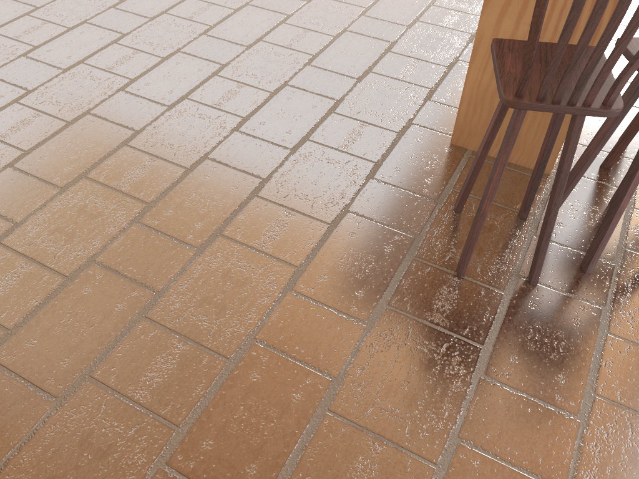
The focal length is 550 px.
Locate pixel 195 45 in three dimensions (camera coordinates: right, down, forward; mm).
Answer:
(-832, -1299, 3699)

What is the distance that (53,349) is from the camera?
6.83 ft

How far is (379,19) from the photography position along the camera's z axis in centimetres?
401

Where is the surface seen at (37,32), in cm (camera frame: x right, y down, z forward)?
(-193, -142, 378)

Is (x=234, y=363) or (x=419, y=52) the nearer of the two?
(x=234, y=363)

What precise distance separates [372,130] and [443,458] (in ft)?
6.00

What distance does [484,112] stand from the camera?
279 cm

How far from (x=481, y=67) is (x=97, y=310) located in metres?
2.04

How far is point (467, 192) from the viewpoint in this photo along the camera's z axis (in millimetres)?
2512

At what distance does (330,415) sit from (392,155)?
4.90 ft

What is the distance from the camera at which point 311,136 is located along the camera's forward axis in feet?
9.93

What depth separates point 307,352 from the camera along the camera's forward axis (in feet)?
6.87

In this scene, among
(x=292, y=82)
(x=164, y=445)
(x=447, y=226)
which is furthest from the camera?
(x=292, y=82)

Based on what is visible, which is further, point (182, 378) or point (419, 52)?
point (419, 52)

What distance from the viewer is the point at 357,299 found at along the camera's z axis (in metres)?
2.27

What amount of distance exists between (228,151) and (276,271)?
87 centimetres

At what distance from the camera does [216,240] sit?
2482 millimetres

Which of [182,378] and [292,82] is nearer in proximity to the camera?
[182,378]

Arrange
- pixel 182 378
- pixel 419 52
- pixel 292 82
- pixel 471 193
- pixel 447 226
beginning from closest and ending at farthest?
pixel 182 378 → pixel 447 226 → pixel 471 193 → pixel 292 82 → pixel 419 52

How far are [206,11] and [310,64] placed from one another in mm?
1063

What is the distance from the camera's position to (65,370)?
202 cm

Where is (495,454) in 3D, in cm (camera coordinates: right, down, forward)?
(58, 71, 184)

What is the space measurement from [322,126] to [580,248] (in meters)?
1.47
